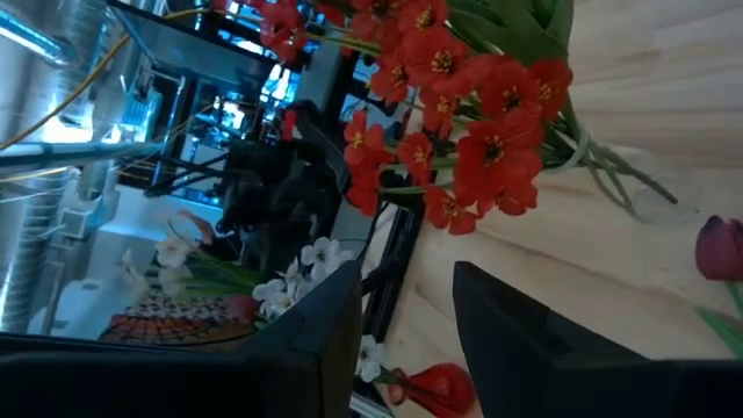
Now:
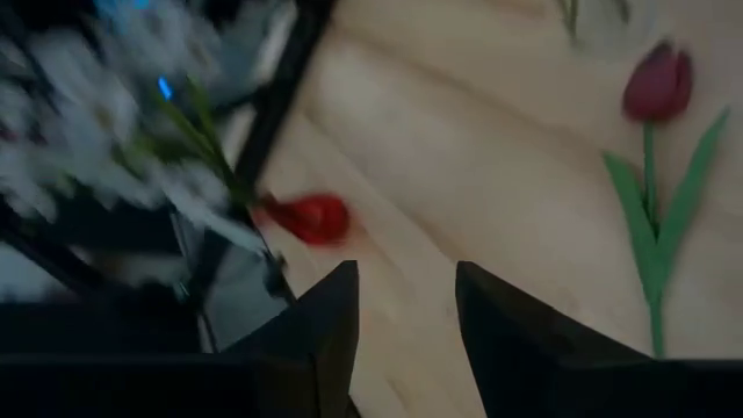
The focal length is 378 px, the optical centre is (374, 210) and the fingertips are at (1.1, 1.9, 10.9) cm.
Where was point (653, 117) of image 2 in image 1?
[729, 277]
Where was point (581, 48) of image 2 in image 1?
[644, 225]
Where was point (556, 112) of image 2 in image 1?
[639, 276]
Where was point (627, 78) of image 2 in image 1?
[694, 245]
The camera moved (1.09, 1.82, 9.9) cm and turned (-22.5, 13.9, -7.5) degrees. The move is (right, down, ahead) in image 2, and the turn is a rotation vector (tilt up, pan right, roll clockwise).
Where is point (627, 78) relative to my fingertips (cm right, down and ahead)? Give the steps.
Same point in image 1: (694, 245)
Lens distortion: small
Without the rotation = (694, 245) rotated by (22.5, -13.9, 7.5) degrees = (569, 130)
Parallax in x = 569 - 627 = -58 px
Pixels from centre = 569 - 374 = 195 px
Depth = (focal length * move right - pixels from centre * move ahead) / parallax = (378 * 1.09 - 195 * 9.9) / (-58) = (412.02 - 1930.5) / (-58) = -1518.48 / (-58) = 26.2 cm
Right of the camera ~ 17.7 cm
Down from the camera ~ -9.3 cm
Offset = (right, down, depth) - fingertips = (17.7, -9.3, 26.2) - (1.1, 1.9, 10.9) = (16.6, -11.2, 15.3) cm
Would closing now pinch that exact spot? no
